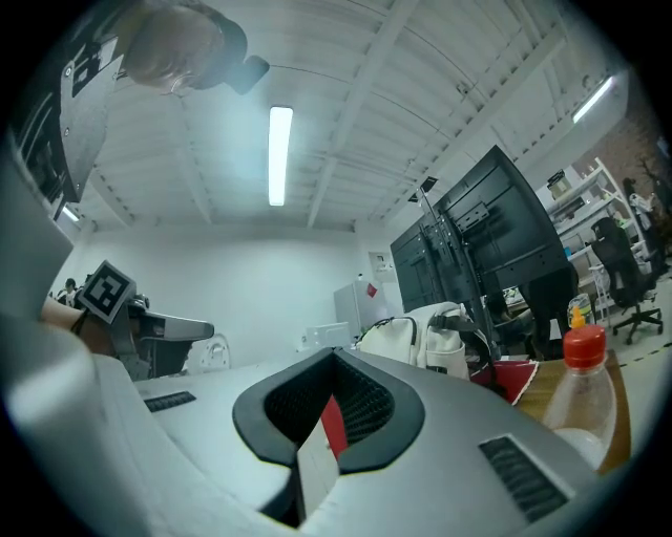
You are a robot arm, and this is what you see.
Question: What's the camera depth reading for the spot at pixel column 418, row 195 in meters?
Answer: About 1.02 meters

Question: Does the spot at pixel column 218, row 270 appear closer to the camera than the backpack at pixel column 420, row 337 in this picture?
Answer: Nope

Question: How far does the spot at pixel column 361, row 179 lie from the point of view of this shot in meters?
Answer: About 2.26 meters

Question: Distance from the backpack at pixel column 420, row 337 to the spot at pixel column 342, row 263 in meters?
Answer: About 2.43 meters

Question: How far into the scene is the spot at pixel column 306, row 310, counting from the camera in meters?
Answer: About 2.28 meters

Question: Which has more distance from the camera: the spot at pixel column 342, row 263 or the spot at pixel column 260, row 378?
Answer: The spot at pixel column 342, row 263

